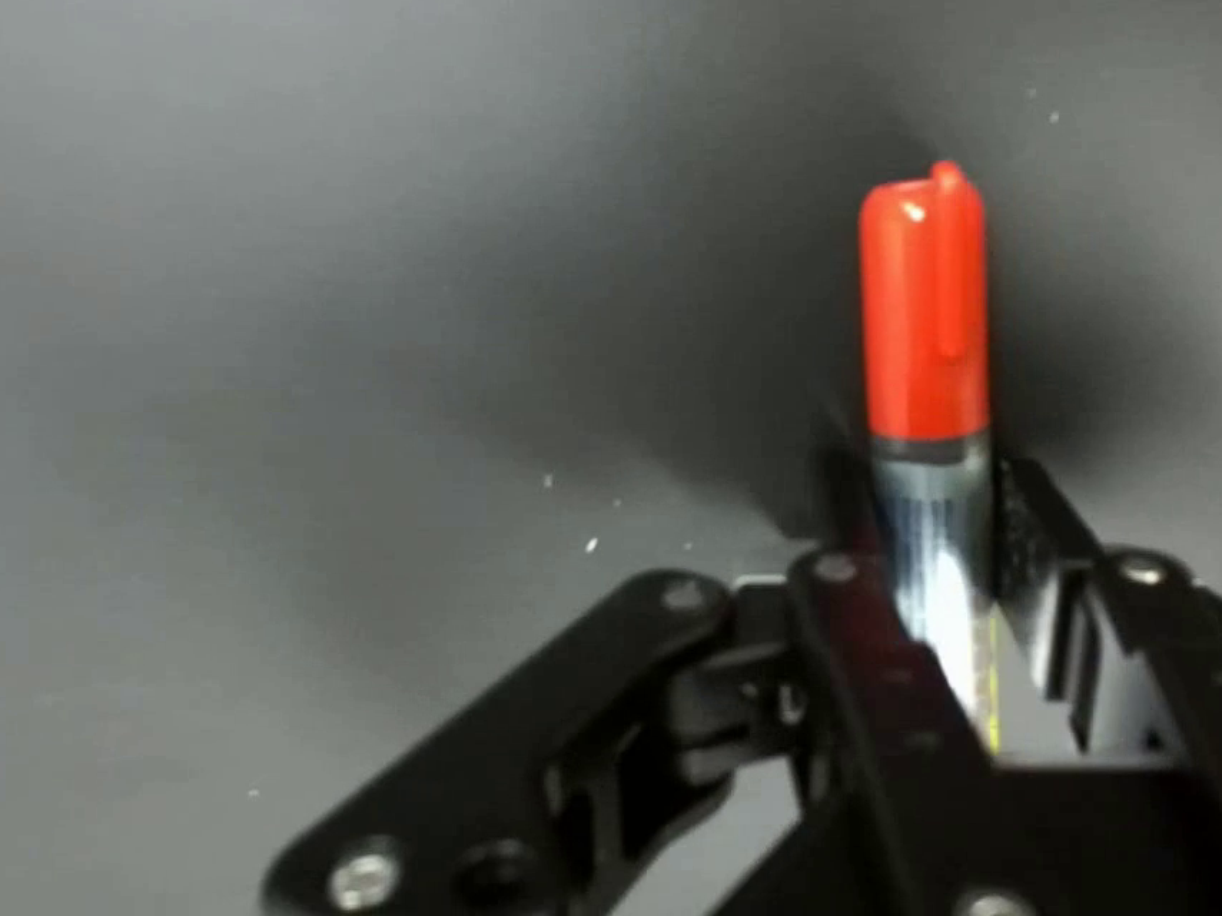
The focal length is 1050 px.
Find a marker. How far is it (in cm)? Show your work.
Position in the image: (919, 216)
Edges: (872, 458), (991, 455)
Size in pixels = √((991 - 872)² + (458 - 455)²) = 119 px
Physical size ≈ 1.8 cm
Distance = focal length · physical size / size in pixels = 1050 · 1.8 / 119 = 15.9 cm
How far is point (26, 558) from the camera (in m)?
0.169
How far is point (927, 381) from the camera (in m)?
0.153
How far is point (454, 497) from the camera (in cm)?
17.0
